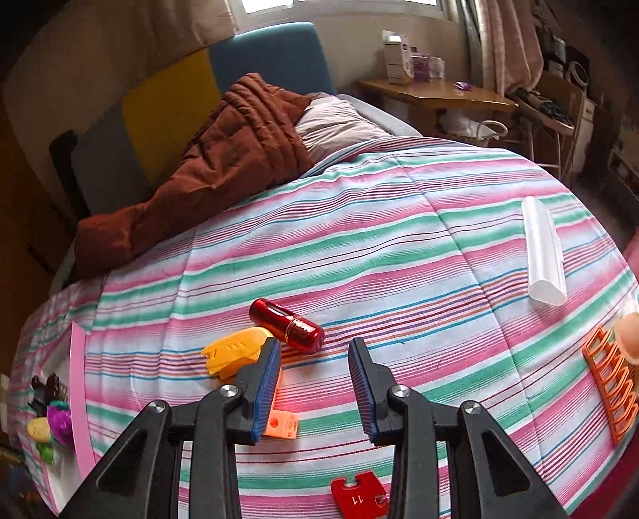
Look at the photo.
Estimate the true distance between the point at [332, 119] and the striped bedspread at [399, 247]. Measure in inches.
14.4
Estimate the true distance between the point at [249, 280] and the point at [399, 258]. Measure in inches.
6.2
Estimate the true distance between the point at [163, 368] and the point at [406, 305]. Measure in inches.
9.7
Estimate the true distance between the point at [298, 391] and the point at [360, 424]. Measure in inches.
2.2
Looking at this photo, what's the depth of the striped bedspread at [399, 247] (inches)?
9.4
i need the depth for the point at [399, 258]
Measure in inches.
9.2
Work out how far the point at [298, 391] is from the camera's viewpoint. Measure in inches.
7.1
